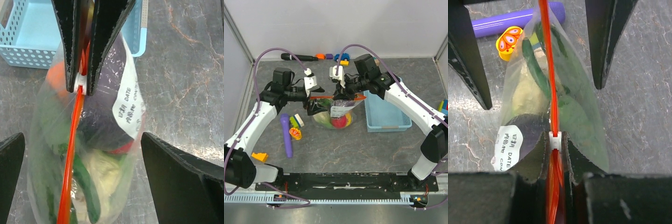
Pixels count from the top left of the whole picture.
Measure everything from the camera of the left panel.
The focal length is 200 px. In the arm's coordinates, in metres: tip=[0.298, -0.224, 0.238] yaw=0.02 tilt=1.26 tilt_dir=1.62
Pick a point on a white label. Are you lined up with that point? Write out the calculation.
White label: at (129, 104)
Going straight down, the gripper lands at: (85, 144)
Error right in the picture ≈ 0.040 m
Error up in the picture ≈ 0.033 m
Picture right, in the arm's axes = (cos(yaw), sin(yaw)) = (cos(0.02), sin(0.02)) = (1.000, 0.020)
Picture up, in the arm's axes = (-sin(yaw), cos(yaw)) = (-0.020, 1.000)
Move = error right × picture right + error up × picture up = 0.040 × (1.000, 0.020) + 0.033 × (-0.020, 1.000) = (0.039, 0.034) m
Goal = tip + move = (0.298, -0.224) + (0.039, 0.034) = (0.337, -0.190) m
Length of the move = √(0.039² + 0.034²) = 0.052 m
Lined up (within 0.02 m)? 0.052 ≥ 0.02, so no
